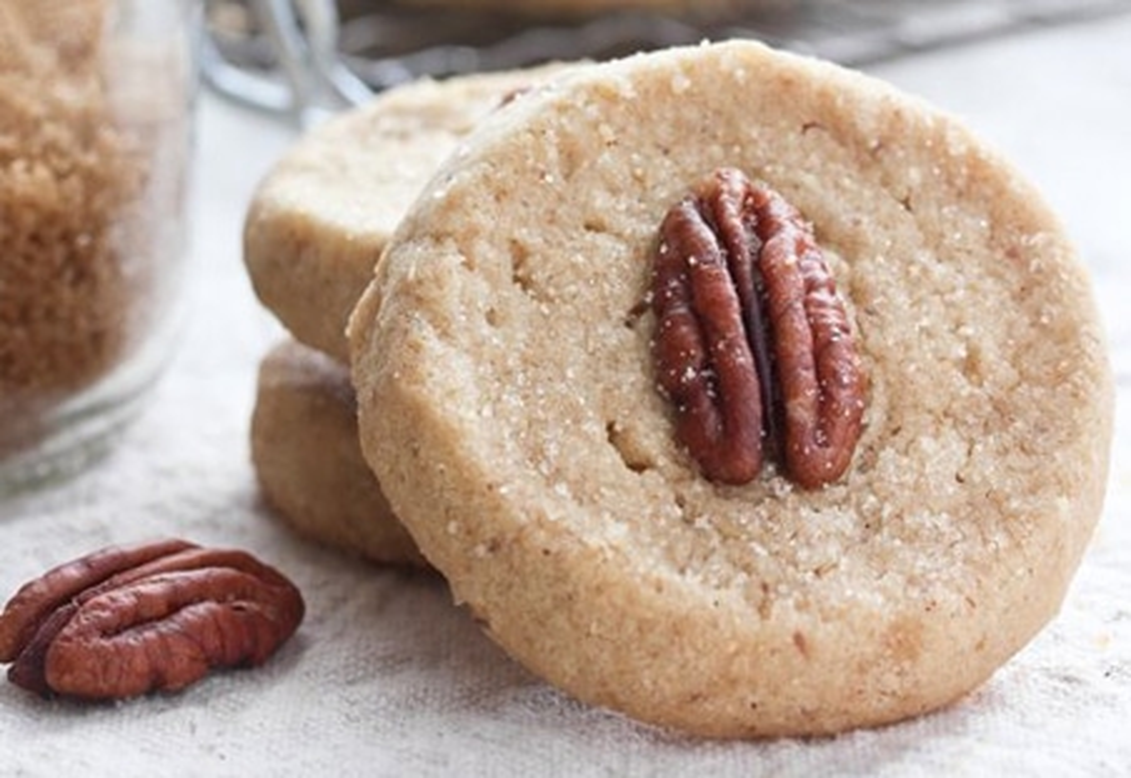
Checking: how far is the pecan half at (754, 336) from my camera right now?
(a) 0.248 m (b) 0.035 m (c) 0.129 m (d) 0.067 m
Answer:
(a)
Let me know the depth of the surface at (756, 414).
(a) 0.427 m (b) 0.243 m
Answer:
(b)
How far are the pecan half at (754, 336) and the surface at (776, 146) from each other (metres)?
Answer:
0.020 m
